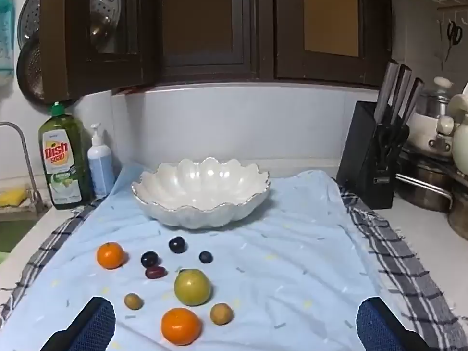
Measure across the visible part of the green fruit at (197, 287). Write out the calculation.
Actual span ≈ 4.9 cm
Edge pixels: (174, 287), (211, 287)
Span in the image = 211 - 174 = 37 px
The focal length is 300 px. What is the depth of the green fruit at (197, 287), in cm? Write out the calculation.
Distance from the camera = focal length × actual span / span in the image = 300 × 4.9 / 37 = 39.7 cm
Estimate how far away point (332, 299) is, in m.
0.377
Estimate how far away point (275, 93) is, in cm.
68.8
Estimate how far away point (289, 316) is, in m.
0.356
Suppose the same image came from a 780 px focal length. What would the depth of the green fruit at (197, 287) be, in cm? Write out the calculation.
Distance from the camera = focal length × actual span / span in the image = 780 × 4.9 / 37 = 103.3 cm
